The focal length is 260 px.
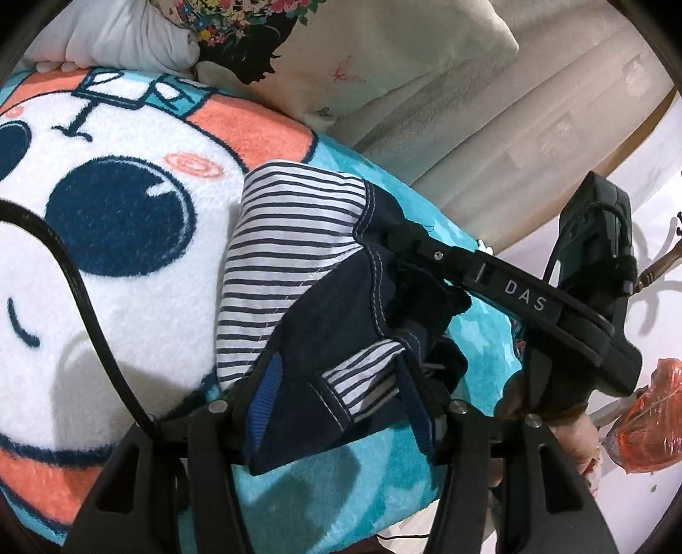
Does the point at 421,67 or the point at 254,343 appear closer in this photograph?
the point at 254,343

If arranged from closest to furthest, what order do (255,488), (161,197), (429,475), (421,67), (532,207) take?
(255,488)
(161,197)
(429,475)
(421,67)
(532,207)

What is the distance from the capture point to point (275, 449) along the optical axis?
0.093 meters

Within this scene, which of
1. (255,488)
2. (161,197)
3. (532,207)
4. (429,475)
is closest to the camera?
(255,488)

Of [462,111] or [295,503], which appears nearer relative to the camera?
[295,503]

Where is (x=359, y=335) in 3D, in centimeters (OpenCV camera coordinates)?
(0.9, 2.3, 11.9)

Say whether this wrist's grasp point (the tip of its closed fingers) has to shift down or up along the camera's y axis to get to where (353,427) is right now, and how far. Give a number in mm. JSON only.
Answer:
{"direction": "down", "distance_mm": 29}

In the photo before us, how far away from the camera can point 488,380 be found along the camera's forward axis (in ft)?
0.885

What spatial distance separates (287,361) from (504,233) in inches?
24.09

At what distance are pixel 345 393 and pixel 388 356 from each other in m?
0.025

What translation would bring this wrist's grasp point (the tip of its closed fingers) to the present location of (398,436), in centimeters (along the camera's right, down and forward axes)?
(4.0, 6.7, 2.2)

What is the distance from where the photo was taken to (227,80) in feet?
0.643

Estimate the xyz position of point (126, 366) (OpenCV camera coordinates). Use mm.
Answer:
(-92, 35, 81)

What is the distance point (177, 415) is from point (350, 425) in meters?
0.077

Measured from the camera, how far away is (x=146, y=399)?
0.268ft

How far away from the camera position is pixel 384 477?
0.131 meters

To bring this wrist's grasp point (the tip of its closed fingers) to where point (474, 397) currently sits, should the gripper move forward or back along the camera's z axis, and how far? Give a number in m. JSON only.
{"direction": "forward", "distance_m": 0.101}

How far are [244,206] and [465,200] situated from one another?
17.52 inches

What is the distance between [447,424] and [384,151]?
37.6cm

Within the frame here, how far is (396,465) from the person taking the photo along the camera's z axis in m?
0.140

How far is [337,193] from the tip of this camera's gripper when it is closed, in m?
0.085

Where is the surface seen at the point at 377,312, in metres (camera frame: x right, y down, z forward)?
(0.018, 0.013, 0.127)

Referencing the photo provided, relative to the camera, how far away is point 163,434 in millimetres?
61

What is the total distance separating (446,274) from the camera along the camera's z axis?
0.130m

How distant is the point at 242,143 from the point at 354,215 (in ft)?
0.437

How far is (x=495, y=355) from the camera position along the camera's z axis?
1.049ft

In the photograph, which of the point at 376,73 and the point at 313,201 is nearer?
the point at 313,201
